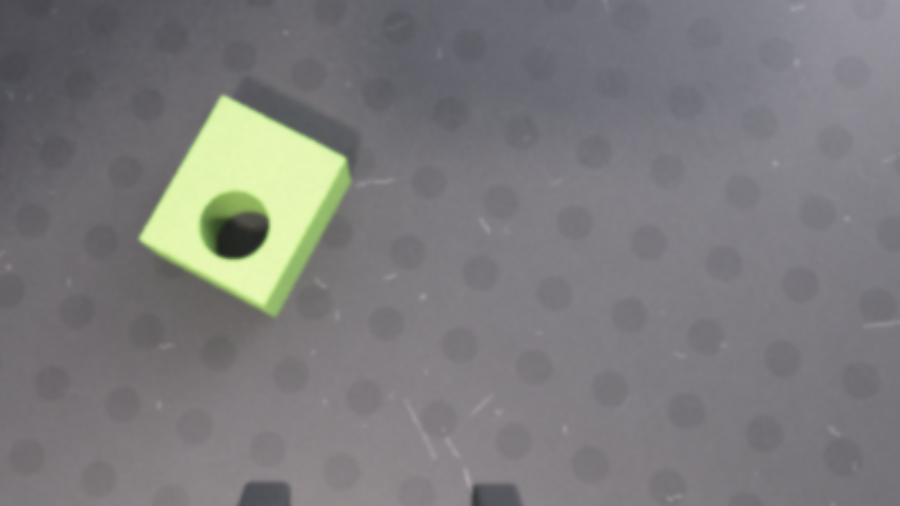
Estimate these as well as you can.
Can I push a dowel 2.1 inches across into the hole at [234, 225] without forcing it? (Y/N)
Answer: N.
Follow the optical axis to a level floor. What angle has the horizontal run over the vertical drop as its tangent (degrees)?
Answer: 13
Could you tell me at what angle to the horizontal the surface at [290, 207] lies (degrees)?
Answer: 0
